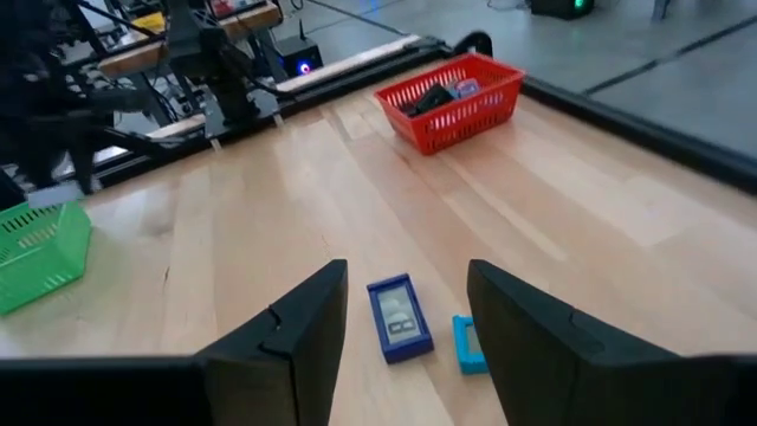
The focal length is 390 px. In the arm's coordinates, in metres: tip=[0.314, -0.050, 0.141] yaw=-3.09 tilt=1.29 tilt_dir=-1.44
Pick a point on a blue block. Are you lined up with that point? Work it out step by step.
Blue block: pixel (406, 339)
Where the gripper would land if it went straight down: below the image
Offset right in the image: about -0.028 m
Offset up in the image: about 0.081 m
Image right, in the arm's axes = (cos(yaw), sin(yaw)) = (cos(-3.09), sin(-3.09)) = (-0.999, -0.052)
Image up, in the arm's axes = (-sin(yaw), cos(yaw)) = (0.052, -0.999)
Move = offset right * image right + offset up * image up = -0.028 * (-0.999, -0.052) + 0.081 * (0.052, -0.999) = (0.032, -0.079) m
New position = tip + move = (0.314, -0.050) + (0.032, -0.079) = (0.346, -0.129) m
Length of the move = sqrt(0.032^2 + (-0.079)^2) = 0.085 m
Lined up (within 0.02 m)? 0.085 >= 0.02, so no
